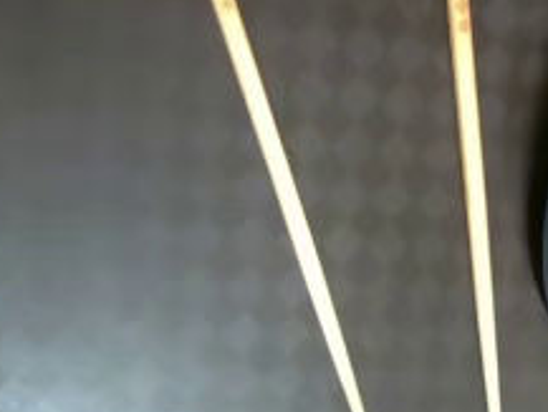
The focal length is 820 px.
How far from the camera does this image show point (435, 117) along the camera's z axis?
30.7cm

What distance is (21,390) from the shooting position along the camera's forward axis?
0.914 feet

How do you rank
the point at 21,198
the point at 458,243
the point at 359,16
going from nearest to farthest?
the point at 21,198
the point at 359,16
the point at 458,243

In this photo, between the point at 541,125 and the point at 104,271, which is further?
the point at 541,125

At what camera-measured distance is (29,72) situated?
0.267 metres

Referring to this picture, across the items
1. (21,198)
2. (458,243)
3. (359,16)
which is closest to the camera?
(21,198)

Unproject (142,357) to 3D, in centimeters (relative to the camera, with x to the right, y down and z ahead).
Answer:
(-4.7, 5.4, 28.9)

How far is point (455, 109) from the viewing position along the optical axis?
0.309m

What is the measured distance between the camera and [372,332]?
31.2cm

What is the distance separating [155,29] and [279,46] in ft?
0.139

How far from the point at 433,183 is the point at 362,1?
71 mm

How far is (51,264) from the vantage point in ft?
0.906

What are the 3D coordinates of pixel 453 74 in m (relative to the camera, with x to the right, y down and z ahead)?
(0.066, -0.048, 0.307)

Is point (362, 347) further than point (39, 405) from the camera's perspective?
Yes

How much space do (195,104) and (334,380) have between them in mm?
115

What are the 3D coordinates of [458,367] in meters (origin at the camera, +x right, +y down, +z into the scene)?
(0.074, 0.065, 0.324)

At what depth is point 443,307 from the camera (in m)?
0.319

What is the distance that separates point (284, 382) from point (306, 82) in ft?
0.361

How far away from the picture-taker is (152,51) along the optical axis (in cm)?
27.7

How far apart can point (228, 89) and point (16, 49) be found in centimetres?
6.9

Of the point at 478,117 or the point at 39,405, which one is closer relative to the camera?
the point at 39,405

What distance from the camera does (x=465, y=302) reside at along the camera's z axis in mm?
321

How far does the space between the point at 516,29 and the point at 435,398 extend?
14.5 cm
